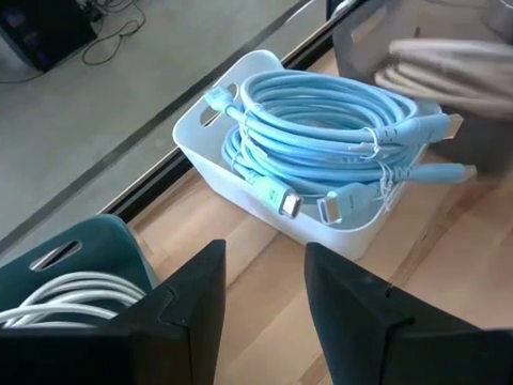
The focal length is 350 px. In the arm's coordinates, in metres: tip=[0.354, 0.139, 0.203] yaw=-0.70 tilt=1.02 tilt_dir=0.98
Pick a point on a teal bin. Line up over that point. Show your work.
Teal bin: at (92, 241)
Spot straight below the gripper: (295, 376)
Gap right in the image ~ -0.163 m
Gap up in the image ~ 0.103 m
Image right, in the arm's axes = (cos(yaw), sin(yaw)) = (cos(-0.70), sin(-0.70)) = (0.765, -0.644)
Image up, in the arm's axes = (-sin(yaw), cos(yaw)) = (0.644, 0.765)
Move = gap right * image right + gap up * image up = -0.163 * (0.765, -0.644) + 0.103 * (0.644, 0.765) = (-0.058, 0.184) m
Goal = tip + move = (0.354, 0.139) + (-0.058, 0.184) = (0.296, 0.323) m
Length of the move = sqrt((-0.058)**2 + 0.184**2) = 0.193 m
Lined up before moving (within 0.02 m)? 0.193 >= 0.02, so no
